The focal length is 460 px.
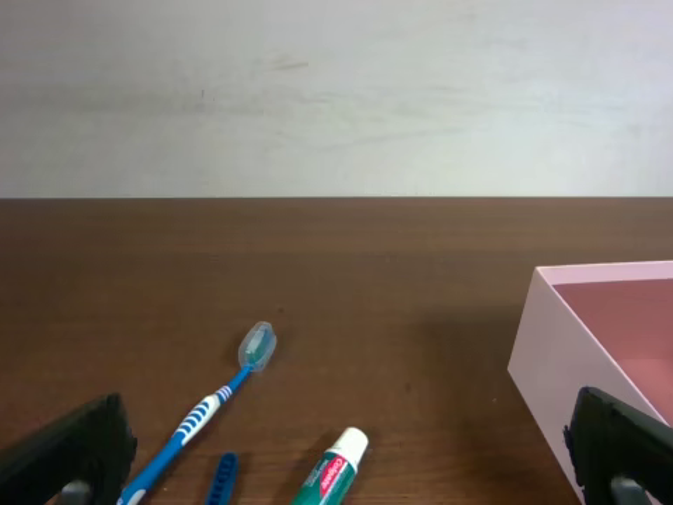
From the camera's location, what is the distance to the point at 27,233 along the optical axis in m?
0.539

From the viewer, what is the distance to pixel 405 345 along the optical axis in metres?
0.368

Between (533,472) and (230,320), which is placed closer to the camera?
(533,472)

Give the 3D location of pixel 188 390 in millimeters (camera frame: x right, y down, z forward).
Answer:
(-105, 98, 328)

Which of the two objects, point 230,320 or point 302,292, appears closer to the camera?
point 230,320

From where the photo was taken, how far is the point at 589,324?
0.321 m

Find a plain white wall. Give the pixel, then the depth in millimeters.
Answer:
(355, 97), 569 millimeters

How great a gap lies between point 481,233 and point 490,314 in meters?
0.163

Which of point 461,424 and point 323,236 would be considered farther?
point 323,236

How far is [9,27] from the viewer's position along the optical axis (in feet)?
1.730

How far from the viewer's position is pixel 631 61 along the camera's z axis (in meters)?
0.548

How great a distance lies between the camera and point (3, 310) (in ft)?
1.346

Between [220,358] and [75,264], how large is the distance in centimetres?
23.0

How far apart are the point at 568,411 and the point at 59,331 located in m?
0.388

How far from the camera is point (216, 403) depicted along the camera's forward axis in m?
0.302

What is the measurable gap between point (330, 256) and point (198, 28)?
30.5 centimetres

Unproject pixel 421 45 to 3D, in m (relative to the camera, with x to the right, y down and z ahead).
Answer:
(0.102, -0.247, 0.539)

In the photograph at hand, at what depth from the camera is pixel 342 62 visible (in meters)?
0.549
